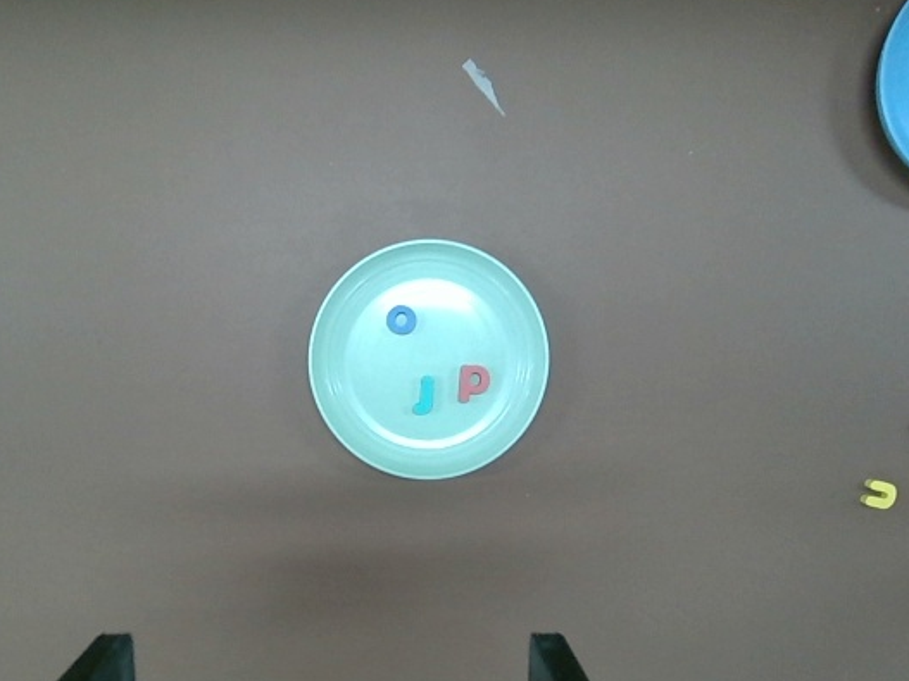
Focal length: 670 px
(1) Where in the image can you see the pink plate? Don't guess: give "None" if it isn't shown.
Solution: None
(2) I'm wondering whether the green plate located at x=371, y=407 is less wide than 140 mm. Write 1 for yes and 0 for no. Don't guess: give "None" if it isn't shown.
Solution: 0
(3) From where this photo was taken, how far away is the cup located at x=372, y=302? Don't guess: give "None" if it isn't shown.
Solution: None
